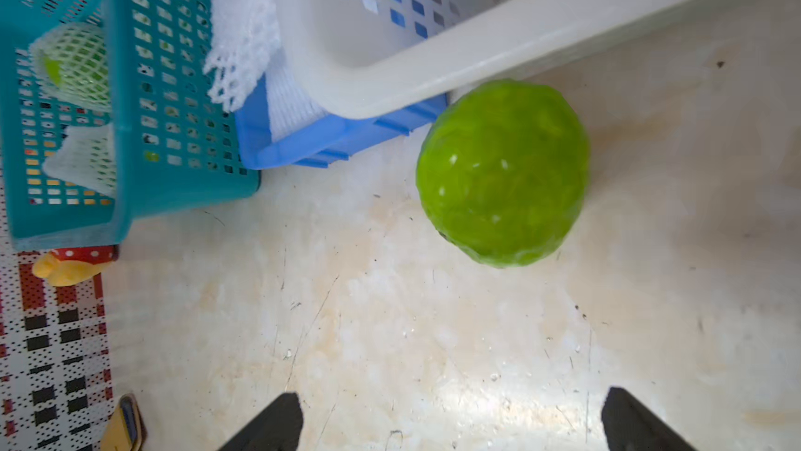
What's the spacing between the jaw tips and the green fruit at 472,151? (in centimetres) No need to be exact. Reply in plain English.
About 8 cm from the green fruit at 472,151.
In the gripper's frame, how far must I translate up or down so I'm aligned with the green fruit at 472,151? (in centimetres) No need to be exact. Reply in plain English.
The TCP, moving up or down in the gripper's frame to center on the green fruit at 472,151, needs to go 6 cm up.
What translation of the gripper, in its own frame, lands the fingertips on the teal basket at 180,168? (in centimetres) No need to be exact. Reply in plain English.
19 cm left, 3 cm up and 16 cm forward, gripper frame.
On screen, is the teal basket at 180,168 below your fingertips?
No.
